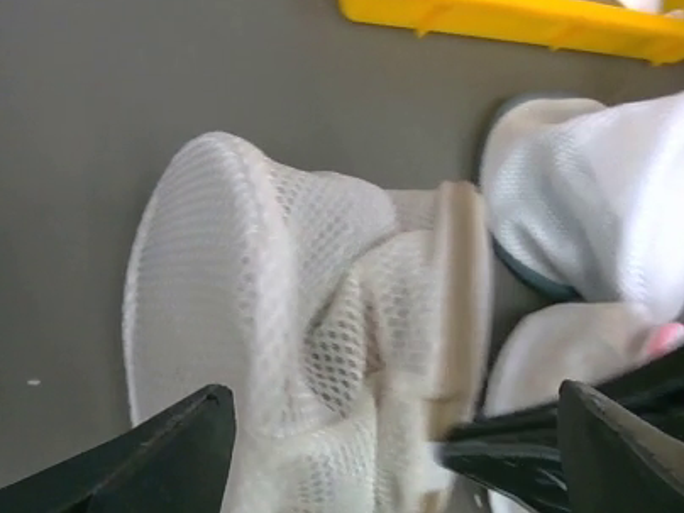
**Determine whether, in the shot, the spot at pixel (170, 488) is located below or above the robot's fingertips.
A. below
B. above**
A

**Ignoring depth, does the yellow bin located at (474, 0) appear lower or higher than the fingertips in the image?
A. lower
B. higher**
B

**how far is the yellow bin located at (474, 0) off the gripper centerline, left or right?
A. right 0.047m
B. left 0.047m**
A

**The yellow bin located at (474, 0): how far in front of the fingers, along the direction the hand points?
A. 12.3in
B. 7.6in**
A

